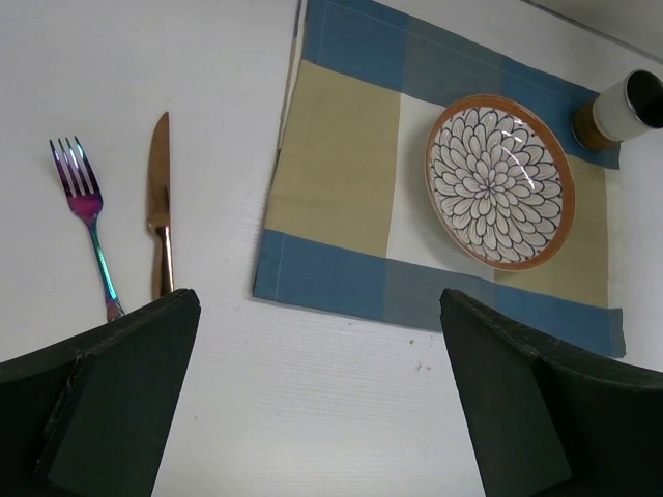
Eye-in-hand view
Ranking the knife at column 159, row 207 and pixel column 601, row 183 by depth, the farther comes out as pixel column 601, row 183.
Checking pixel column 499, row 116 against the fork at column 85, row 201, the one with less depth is the fork at column 85, row 201.
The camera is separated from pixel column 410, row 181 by 17.6 inches.
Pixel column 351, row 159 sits 16.9 inches from the camera.
